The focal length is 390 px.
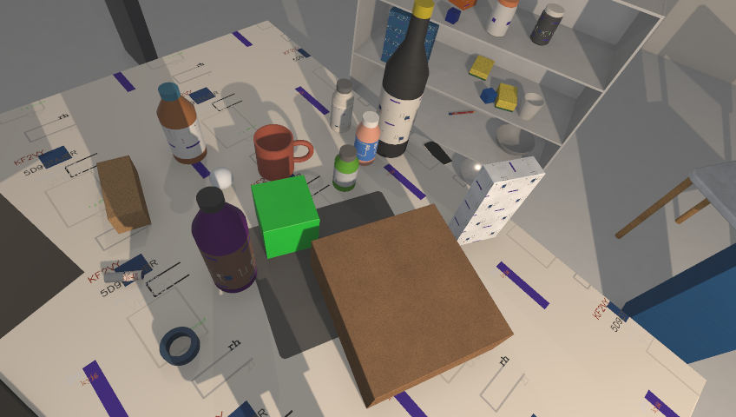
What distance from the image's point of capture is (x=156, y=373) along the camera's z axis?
20.82 inches

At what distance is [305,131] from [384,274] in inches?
15.10

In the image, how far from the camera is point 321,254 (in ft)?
1.880

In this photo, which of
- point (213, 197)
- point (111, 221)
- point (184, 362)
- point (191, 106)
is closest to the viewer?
point (213, 197)

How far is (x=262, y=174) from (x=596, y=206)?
1.781 m

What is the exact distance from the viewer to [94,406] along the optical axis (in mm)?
499

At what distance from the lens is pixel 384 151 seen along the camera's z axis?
2.594ft

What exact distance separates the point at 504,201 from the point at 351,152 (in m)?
0.265

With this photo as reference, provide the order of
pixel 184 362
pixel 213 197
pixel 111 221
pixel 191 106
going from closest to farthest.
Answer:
pixel 213 197 < pixel 184 362 < pixel 111 221 < pixel 191 106

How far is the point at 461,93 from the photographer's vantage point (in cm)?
149.7

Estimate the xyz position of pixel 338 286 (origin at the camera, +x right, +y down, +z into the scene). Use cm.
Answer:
(-4.0, 10.8, 54.9)

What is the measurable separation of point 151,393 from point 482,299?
46.4cm

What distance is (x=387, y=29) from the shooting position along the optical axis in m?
1.435

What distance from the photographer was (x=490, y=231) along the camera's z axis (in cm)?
69.8

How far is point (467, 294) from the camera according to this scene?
0.568 meters

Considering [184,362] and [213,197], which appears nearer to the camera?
[213,197]

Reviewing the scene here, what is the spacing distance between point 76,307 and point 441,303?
518 mm

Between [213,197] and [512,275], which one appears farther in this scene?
[512,275]

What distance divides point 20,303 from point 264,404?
29.9cm

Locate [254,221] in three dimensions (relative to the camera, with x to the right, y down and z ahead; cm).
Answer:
(-19.5, 2.3, 67.8)

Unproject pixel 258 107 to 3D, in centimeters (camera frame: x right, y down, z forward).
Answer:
(-23.2, -21.4, 83.4)

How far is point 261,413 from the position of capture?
0.519 metres
